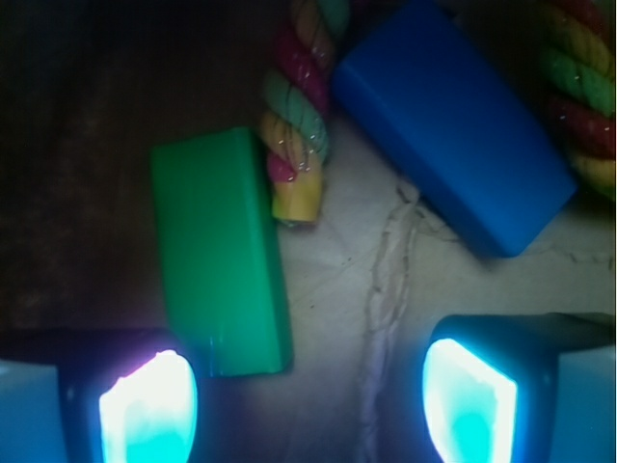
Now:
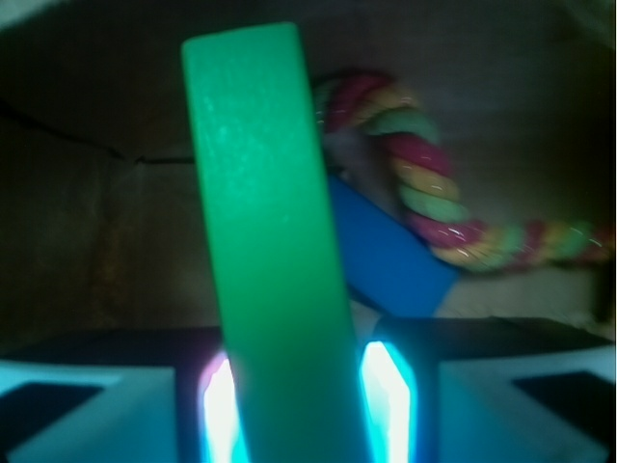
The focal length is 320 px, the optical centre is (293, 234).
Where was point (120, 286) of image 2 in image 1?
[118, 133]
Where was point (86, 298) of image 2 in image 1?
[67, 129]
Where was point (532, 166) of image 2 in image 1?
out of view
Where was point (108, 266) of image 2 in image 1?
[106, 98]
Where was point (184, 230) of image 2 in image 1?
[216, 73]
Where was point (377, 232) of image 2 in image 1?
[502, 110]
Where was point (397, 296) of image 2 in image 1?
[511, 209]
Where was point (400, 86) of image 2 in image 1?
out of view
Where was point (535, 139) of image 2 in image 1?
out of view
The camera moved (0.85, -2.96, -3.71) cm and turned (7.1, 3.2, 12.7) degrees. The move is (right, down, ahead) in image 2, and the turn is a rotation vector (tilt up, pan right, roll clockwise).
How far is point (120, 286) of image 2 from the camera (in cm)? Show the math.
In image 1: (118, 133)
Lens distortion: small
Corrected for the turn = (118, 133) rotated by (-7.1, -3.2, -12.7) degrees = (85, 215)
Disparity in y = 215 - 286 = -71 px
Pixels from centre = 215 - 234 = -19 px
Depth = (focal length * move down - pixels from centre * move ahead) / disparity = (320 * (-2.96) - (-19) * (-3.71)) / (-71) = (-947.2 - 70.49) / (-71) = -1017.69 / (-71) = 14.3 cm
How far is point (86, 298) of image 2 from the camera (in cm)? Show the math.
In image 1: (67, 129)
Lens distortion: too large to triangulate
Estimated depth: about 12.3 cm
